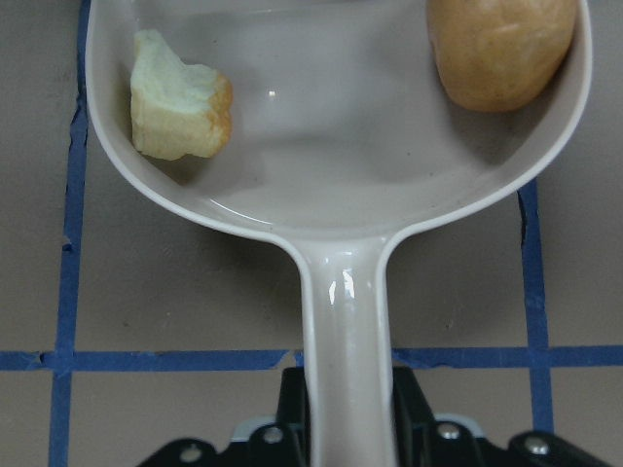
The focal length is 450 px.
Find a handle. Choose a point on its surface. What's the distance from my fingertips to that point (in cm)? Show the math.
Where the fingertips would meet: at (346, 396), depth ≈ 16.0 cm
Handle: at (343, 274), depth ≈ 16.0 cm
Ahead = object depth − fingertip depth = 16.0 − 16.0 = 0.0 cm
Right of the fingertips ≈ -0.1 cm
Down from the fingertips ≈ -4.3 cm
Straight-line distance = √(ahead² + right² + down²) = √(0.0² + (-0.1)² + (-4.3)²) = 4.3 cm
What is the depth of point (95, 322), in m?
0.232
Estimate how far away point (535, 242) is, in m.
0.228
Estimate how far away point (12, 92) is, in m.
0.252
